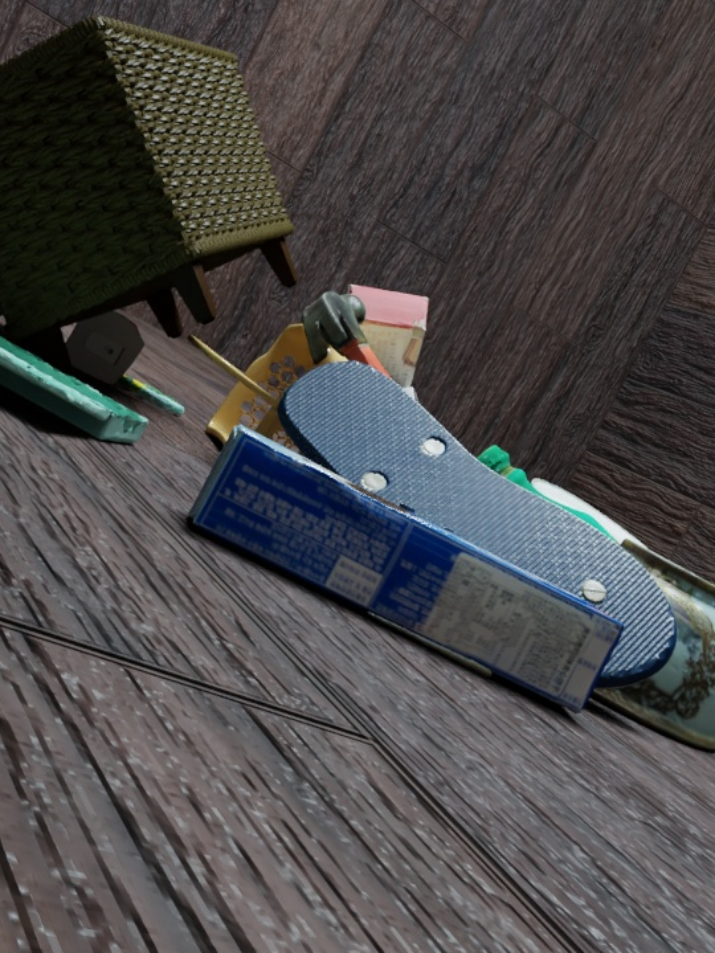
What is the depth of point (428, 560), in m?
0.605
